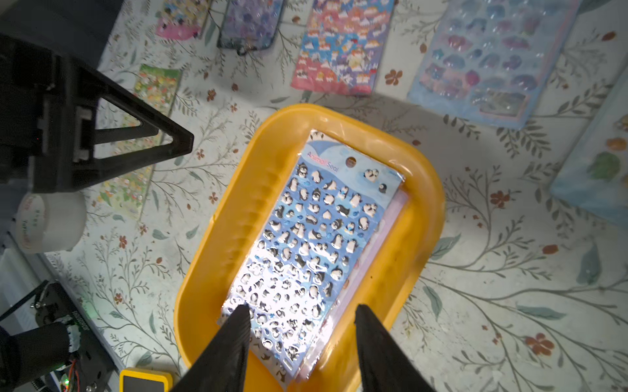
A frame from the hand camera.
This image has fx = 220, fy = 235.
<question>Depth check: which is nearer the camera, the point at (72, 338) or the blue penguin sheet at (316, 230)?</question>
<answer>the blue penguin sheet at (316, 230)</answer>
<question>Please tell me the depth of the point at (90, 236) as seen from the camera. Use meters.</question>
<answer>0.366 m</answer>
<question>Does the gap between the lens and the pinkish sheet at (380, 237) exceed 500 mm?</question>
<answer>no</answer>
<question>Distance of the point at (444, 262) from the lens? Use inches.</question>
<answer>7.7 in</answer>
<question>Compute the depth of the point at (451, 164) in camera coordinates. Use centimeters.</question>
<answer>20.2 cm</answer>
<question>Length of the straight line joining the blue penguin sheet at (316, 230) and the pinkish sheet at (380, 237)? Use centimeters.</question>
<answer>5.8 cm</answer>
